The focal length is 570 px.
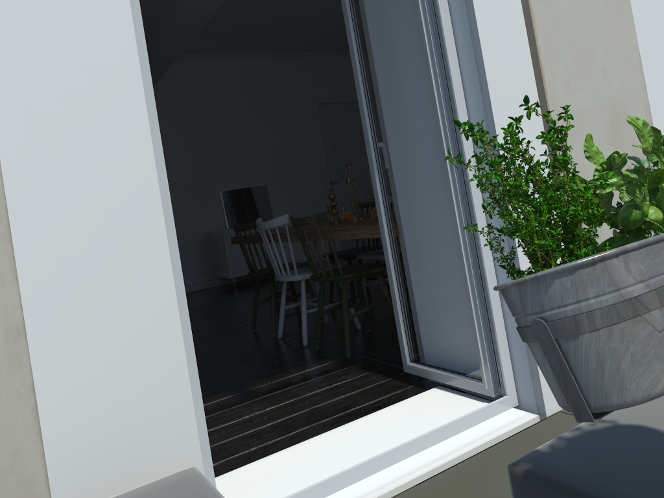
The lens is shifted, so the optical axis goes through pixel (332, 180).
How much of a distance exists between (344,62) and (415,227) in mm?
7515

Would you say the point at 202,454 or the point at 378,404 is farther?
the point at 378,404

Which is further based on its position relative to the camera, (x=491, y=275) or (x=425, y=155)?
(x=425, y=155)

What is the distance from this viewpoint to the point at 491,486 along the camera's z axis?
1.63 metres

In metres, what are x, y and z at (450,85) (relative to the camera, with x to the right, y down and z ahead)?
(0.45, -0.36, 2.17)

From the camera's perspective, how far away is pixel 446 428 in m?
1.94

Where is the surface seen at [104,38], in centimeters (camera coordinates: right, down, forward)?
(-56, -35, 140)

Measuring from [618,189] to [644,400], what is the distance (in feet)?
1.08

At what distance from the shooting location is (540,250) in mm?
691

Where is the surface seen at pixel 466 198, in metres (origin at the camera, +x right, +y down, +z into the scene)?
(0.52, 0.07, 2.19)

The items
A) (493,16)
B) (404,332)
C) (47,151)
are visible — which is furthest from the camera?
(404,332)

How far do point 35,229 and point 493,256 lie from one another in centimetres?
154

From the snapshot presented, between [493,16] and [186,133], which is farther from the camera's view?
[186,133]

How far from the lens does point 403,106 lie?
16191 mm

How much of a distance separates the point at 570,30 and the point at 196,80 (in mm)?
6273

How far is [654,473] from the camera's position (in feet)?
2.96

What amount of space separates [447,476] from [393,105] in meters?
14.7

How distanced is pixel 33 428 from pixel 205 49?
22.4 feet

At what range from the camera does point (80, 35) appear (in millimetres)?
1375

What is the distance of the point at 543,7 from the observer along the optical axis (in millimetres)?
2114

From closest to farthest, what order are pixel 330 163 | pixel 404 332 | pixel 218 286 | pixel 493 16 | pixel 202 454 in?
pixel 202 454 → pixel 493 16 → pixel 404 332 → pixel 218 286 → pixel 330 163

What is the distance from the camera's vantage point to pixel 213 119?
7.82m

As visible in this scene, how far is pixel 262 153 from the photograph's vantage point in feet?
26.7
